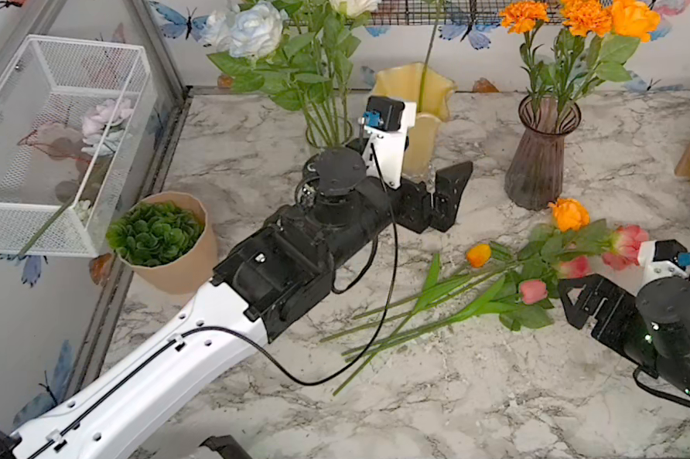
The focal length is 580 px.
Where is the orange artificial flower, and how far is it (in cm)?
(632, 21), 81.4 cm
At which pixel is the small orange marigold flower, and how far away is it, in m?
(520, 16), 0.849 m
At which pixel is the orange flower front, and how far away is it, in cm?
(581, 17), 81.9 cm
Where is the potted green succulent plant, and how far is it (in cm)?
(168, 239), 87.7 cm
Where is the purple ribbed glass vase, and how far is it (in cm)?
(534, 173), 99.7 cm
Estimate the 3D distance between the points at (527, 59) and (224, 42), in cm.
44.4
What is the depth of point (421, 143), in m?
0.96
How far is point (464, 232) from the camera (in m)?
1.02
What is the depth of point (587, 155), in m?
1.14
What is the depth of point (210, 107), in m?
1.22
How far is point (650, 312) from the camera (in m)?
0.56
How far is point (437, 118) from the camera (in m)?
0.90
